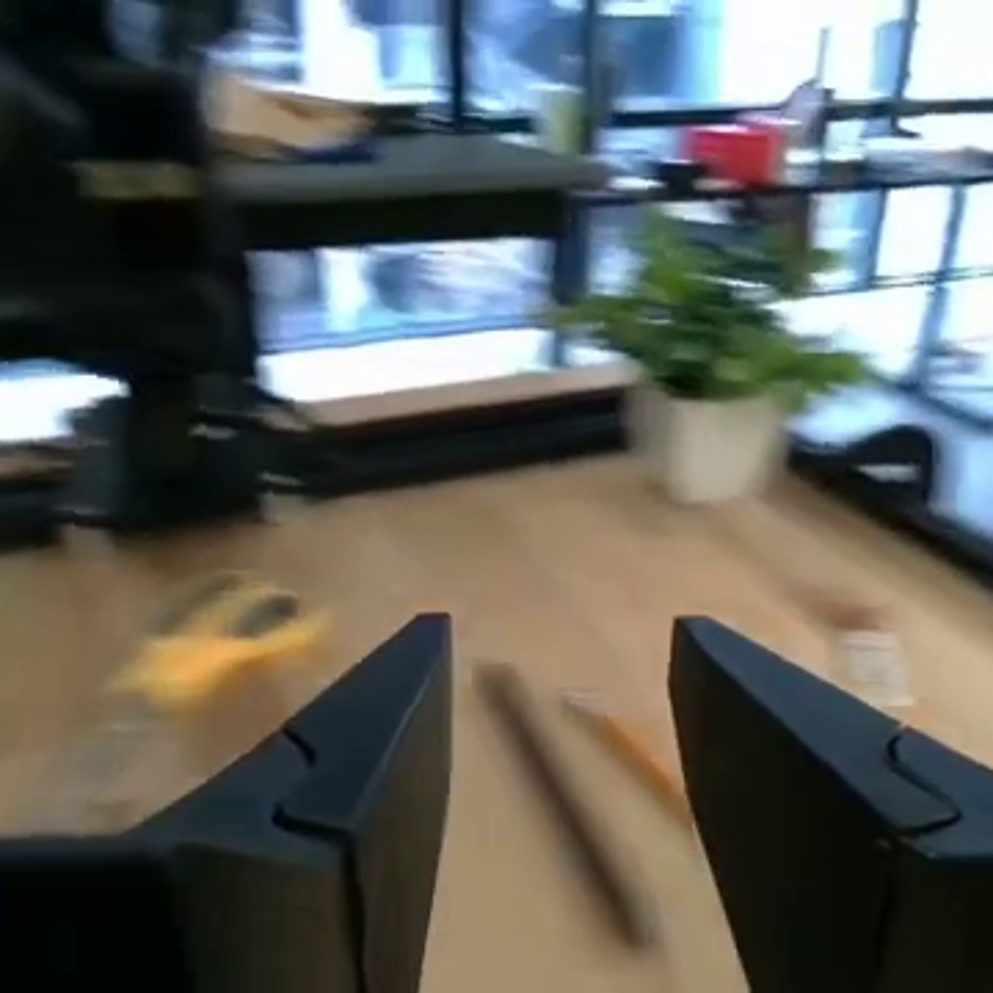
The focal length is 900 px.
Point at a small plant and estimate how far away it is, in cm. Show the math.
Location: (688, 321)
Endpoints: (702, 399), (725, 246)
Apparent size = √((725 − 702)² + (399 − 246)²) = 155 px
Real size ≈ 8.4 cm
Depth = focal length × real size ÷ apparent size = 900 × 8.4 ÷ 155 = 48.8 cm
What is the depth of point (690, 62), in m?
3.508
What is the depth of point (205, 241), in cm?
27.9
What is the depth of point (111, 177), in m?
0.257
